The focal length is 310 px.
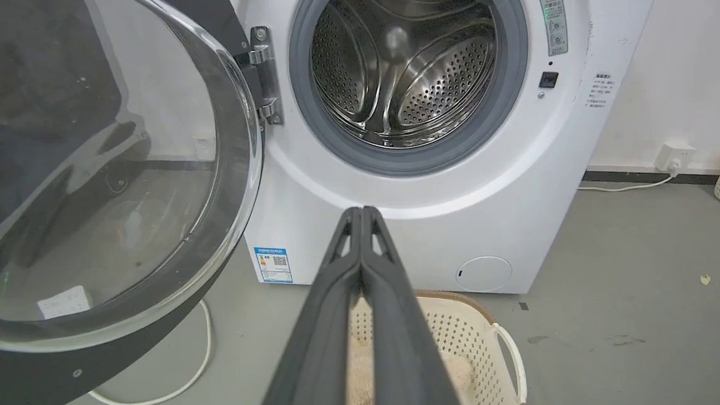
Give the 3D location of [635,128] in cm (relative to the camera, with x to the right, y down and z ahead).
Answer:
(91.9, -24.8, 95.9)

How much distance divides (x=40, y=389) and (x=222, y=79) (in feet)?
1.081

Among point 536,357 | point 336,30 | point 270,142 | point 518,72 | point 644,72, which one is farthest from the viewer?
point 644,72

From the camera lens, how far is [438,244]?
0.599 metres

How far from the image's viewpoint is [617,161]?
40.71 inches

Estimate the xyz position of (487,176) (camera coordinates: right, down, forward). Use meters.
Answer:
(0.220, -0.045, 0.520)

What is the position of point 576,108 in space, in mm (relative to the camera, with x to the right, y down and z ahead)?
(313, -136, 424)

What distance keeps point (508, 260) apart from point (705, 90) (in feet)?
3.147

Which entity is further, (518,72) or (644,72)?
(644,72)

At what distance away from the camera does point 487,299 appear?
0.696 m

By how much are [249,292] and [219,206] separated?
17.71 inches

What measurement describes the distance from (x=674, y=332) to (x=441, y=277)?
1.701 ft

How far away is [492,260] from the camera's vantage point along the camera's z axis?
0.612 metres

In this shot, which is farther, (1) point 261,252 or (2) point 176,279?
(1) point 261,252

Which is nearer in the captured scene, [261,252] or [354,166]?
[354,166]

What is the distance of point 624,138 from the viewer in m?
0.982

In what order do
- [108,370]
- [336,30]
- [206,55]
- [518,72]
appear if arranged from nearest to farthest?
[206,55] → [108,370] → [518,72] → [336,30]

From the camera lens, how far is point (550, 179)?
494 millimetres

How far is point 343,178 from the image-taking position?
1.815 feet

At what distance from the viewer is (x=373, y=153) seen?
1.775ft

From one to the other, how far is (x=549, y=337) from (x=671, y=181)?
0.951 m

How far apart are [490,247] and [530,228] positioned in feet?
0.268

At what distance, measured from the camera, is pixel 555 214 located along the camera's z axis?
533 mm
